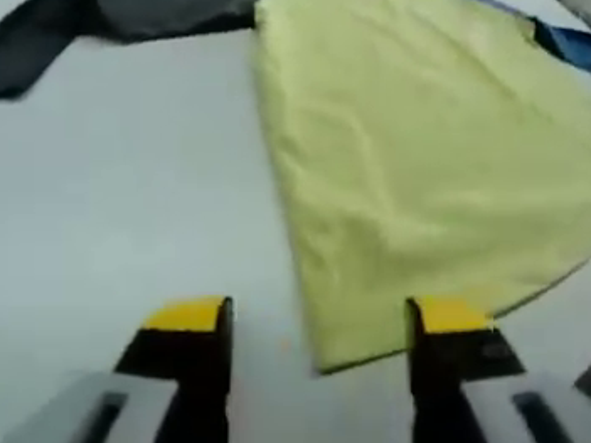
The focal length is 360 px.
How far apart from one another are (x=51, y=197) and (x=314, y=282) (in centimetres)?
13.5

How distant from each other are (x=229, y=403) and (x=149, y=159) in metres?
0.12

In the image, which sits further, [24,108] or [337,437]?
[24,108]

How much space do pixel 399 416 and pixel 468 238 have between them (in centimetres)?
9.7

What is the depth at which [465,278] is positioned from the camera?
159 mm

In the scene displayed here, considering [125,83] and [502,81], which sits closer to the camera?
[125,83]

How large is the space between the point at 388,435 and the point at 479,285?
0.08 metres

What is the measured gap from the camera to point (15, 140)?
161mm

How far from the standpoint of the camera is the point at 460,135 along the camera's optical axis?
0.21 meters

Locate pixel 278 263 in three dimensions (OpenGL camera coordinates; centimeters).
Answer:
(-0.7, -1.8, -15.5)

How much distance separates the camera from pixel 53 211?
0.481 feet

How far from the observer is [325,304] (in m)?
0.15

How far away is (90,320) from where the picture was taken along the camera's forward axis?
0.417 ft

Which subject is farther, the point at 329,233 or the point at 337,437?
the point at 329,233

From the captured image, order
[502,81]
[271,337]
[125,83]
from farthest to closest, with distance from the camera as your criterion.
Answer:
[502,81]
[125,83]
[271,337]

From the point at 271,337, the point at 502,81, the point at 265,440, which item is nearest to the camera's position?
the point at 265,440

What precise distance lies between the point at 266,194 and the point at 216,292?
0.178 ft

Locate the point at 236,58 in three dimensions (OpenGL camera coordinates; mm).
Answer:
(-42, 110, -222)

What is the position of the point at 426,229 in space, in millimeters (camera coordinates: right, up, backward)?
(65, -6, -169)

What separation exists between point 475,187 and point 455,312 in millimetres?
111

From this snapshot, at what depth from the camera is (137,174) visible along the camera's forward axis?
166 mm

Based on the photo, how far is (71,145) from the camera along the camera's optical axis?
16.7 cm

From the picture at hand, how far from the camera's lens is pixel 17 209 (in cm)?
14.2
